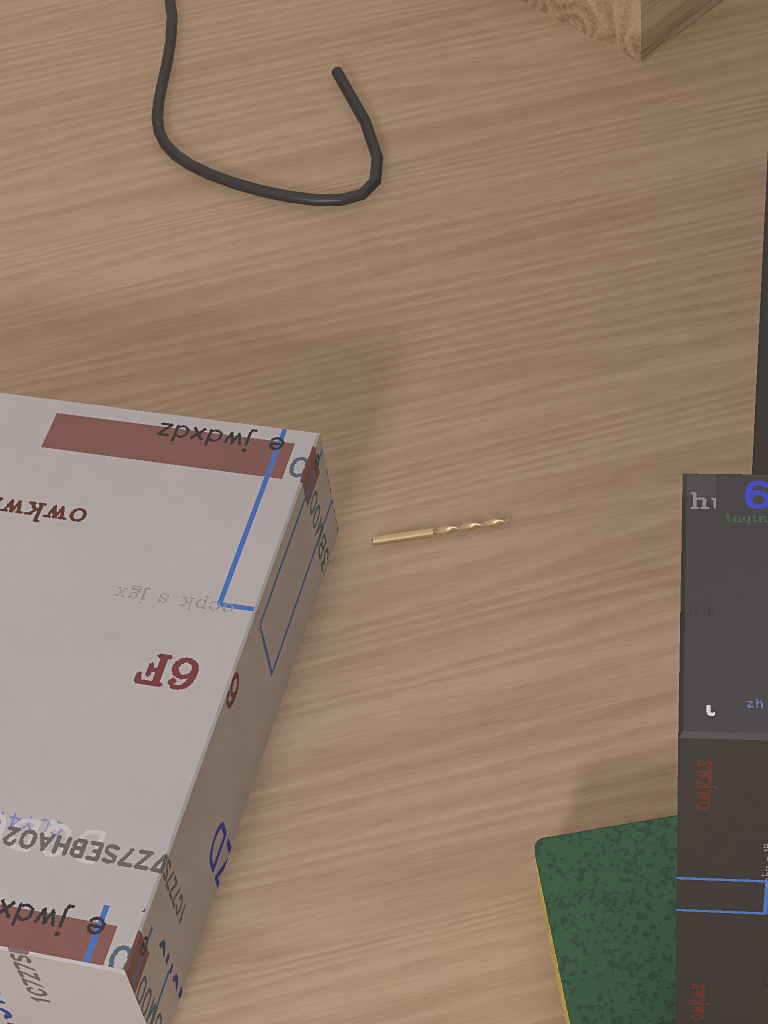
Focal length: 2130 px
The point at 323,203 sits 86.4 centimetres from the camera.
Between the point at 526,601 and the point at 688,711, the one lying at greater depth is the point at 526,601.
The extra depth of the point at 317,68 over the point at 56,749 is 28.1 centimetres.
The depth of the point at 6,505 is 70.8 centimetres.
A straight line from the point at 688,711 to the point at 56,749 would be 33.7 centimetres long.
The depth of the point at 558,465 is 76.7 centimetres.
